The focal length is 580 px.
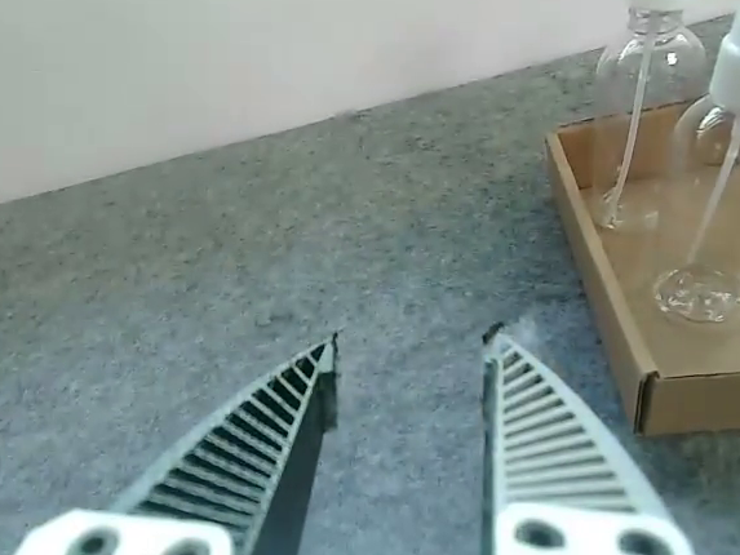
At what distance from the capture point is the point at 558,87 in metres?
0.398

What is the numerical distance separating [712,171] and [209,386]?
0.237 metres

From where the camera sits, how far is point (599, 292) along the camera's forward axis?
0.233 meters

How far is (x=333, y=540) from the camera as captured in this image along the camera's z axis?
0.224 meters

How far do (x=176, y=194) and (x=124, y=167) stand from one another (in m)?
0.077

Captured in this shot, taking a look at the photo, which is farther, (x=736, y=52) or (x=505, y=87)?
(x=505, y=87)

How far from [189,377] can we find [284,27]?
0.817 ft

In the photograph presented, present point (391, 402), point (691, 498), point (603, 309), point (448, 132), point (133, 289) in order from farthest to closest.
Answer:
point (448, 132) → point (133, 289) → point (391, 402) → point (603, 309) → point (691, 498)

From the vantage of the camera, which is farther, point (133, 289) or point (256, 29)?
point (256, 29)

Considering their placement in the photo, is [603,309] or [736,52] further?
[603,309]

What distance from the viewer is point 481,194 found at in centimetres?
34.2

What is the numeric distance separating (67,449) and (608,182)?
0.992ft

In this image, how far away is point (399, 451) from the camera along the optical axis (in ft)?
0.797

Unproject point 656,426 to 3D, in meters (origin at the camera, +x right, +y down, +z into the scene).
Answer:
(0.105, 0.054, 0.218)

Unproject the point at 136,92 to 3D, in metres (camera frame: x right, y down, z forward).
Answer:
(-0.172, -0.137, 0.425)

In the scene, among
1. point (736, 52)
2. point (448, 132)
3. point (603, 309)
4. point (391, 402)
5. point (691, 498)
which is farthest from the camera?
point (448, 132)

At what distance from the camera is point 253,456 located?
9.7cm

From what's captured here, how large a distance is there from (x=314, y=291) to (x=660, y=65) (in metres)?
0.192

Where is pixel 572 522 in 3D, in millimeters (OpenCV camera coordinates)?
(26, 31, 76)

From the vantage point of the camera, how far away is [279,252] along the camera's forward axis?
0.350m

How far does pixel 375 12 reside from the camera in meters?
0.399

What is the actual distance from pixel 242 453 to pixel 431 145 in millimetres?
319

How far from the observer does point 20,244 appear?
42.6 centimetres
